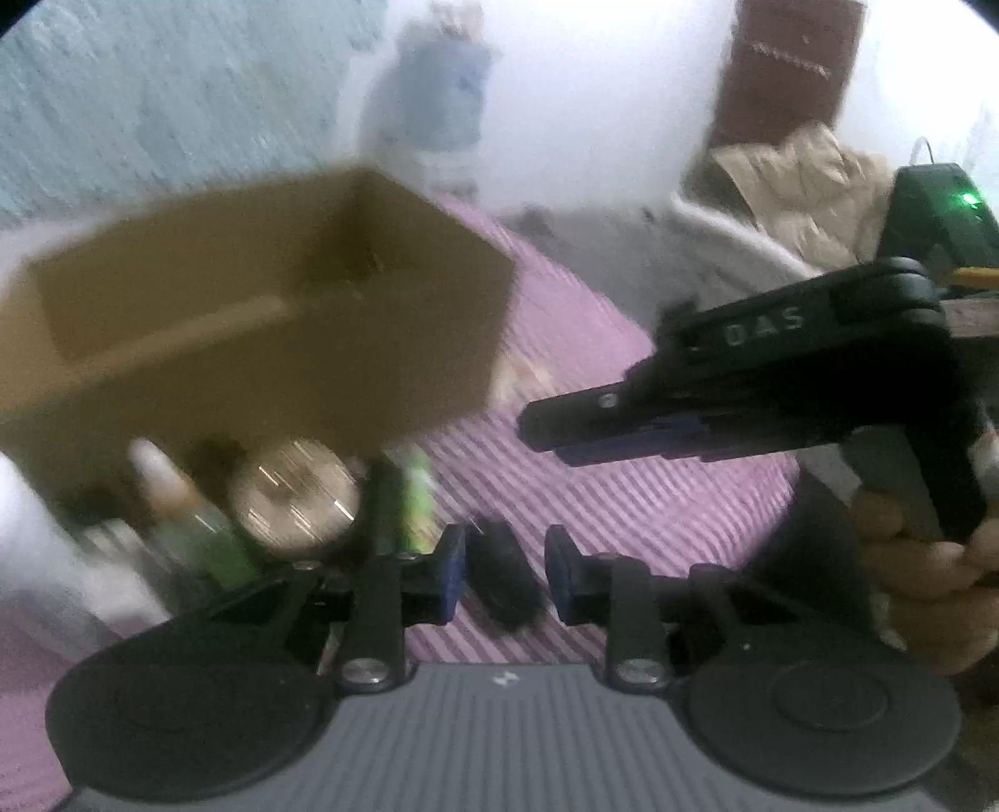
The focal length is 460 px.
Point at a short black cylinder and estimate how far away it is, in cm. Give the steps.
Position in the image: (506, 581)
Endpoints: (470, 588), (528, 558)
Size in the image = sqrt((528 - 470)^2 + (588 - 558)^2) = 65 px
True size ≈ 3.6 cm
Distance from the camera = focal length * true size / size in the image = 460 * 3.6 / 65 = 25.5 cm
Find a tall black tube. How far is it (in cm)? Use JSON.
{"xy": [381, 500], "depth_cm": 24.0}
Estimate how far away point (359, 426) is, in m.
0.256
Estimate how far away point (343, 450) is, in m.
0.261
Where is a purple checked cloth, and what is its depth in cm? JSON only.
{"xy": [624, 500], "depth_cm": 29.3}
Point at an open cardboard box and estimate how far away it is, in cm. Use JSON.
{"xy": [249, 349], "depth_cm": 18.1}
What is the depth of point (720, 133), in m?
2.095
